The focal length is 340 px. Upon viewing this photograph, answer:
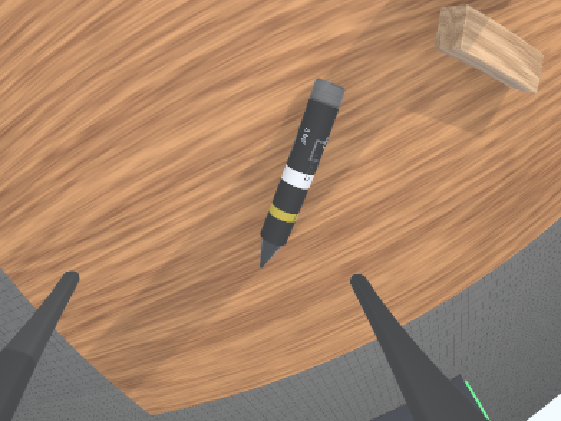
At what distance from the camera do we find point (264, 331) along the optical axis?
0.25 meters

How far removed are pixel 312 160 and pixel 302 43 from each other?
0.06 m

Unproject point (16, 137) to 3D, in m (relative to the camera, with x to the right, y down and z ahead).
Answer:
(-0.154, -0.043, 0.152)

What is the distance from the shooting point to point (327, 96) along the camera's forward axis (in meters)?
0.16

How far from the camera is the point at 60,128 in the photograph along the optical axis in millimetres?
157

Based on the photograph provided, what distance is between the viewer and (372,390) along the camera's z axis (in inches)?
60.74

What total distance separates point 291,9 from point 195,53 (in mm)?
56

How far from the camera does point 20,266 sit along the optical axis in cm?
18.9

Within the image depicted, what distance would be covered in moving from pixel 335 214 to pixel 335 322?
0.10 m

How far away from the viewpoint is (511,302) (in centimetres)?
148.8

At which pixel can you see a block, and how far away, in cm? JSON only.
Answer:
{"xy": [488, 48], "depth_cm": 15.5}

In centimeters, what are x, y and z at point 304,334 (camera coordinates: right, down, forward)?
(2.1, 9.7, 25.5)

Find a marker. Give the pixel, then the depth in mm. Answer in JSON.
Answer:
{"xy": [300, 165], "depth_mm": 177}

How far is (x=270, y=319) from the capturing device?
24.2 cm

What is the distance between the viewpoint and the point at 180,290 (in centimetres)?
21.7
